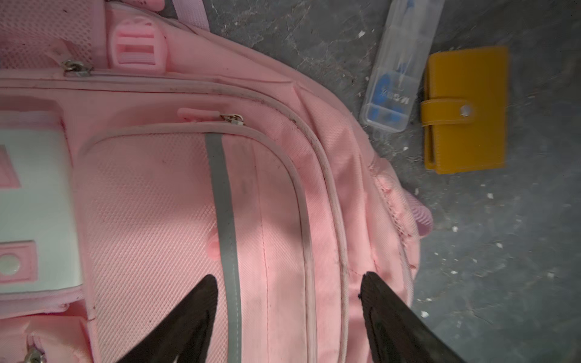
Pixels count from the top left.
**Question:** Which of the spot at 178,87 and the spot at 335,32 is at the front, depth-wise?
**Answer:** spot at 178,87

**Question:** If I drew a straight line from the spot at 178,87 to the spot at 146,95, how long would it be? Answer in cm. Number only.
**Answer:** 2.4

**Question:** The spot at 319,213 is how far from the camera? Answer in cm. Number only.
**Answer:** 14.9

**Question:** In this picture, how far from the camera is the spot at 471,223? Answer in cm. Number only.
**Answer:** 22.4

**Question:** the depth at the spot at 478,177? Answer in cm. Number only.
**Answer:** 22.0

**Question:** From the camera, how far is the spot at 146,95? Answer in cm. Number only.
**Answer:** 14.4

**Question:** How far back from the lens is the spot at 393,243? Answer in cm. Number only.
**Answer:** 14.5

**Question:** Let me check the distance from the spot at 471,223 to the spot at 319,213. Answer in cm. Number only.
**Answer:** 19.6

